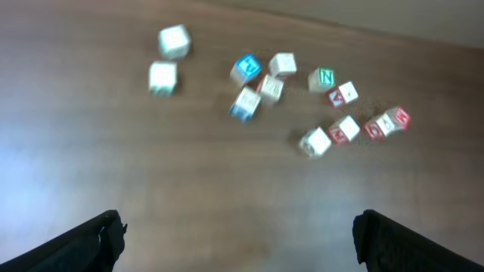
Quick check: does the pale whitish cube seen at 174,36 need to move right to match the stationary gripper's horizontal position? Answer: Yes.
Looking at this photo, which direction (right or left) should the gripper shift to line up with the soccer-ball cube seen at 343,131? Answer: Right.
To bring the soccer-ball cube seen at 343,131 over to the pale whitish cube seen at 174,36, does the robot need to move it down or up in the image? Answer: Up.
